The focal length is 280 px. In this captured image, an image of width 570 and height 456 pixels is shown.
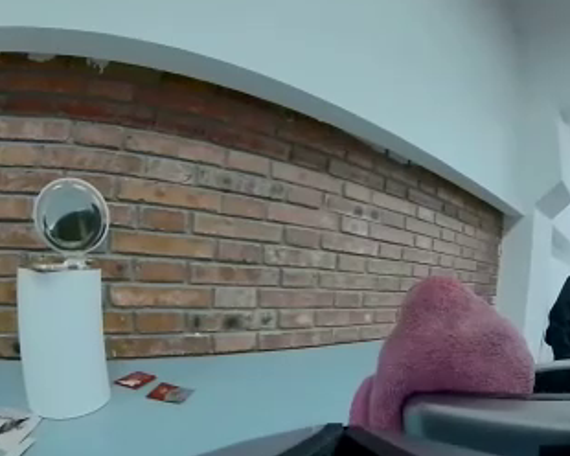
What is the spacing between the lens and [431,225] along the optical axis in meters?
1.024

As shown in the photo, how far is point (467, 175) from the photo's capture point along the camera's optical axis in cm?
95.8

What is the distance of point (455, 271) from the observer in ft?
3.532

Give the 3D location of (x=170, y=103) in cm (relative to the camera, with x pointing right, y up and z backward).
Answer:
(-28.1, 30.5, -66.7)

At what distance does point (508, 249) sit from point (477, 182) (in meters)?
0.602

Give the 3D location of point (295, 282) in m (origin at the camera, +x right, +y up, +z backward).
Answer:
(0.026, -0.148, -0.756)

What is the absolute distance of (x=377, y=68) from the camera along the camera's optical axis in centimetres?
78.9

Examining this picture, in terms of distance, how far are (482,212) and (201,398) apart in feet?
4.764

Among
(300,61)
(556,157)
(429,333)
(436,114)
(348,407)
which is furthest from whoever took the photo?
(556,157)

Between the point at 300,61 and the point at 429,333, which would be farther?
the point at 300,61

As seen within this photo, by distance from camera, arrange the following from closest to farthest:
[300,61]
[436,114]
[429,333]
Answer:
1. [429,333]
2. [300,61]
3. [436,114]

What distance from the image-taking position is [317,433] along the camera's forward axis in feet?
0.271

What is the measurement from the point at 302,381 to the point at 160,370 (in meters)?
0.302

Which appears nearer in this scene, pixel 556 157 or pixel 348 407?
pixel 348 407

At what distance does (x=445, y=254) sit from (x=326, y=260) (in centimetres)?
61.7

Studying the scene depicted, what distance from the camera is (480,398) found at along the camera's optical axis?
68 mm

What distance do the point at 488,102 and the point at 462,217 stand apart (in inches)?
24.07

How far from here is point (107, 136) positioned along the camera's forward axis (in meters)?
0.605

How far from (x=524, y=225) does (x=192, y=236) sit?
1.609 meters

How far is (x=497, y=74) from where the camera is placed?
1223 mm

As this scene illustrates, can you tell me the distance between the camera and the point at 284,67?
2.139ft

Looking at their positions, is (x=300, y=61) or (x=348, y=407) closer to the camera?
(x=348, y=407)

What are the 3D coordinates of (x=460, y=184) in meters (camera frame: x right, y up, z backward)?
(0.716, 0.209, -1.023)
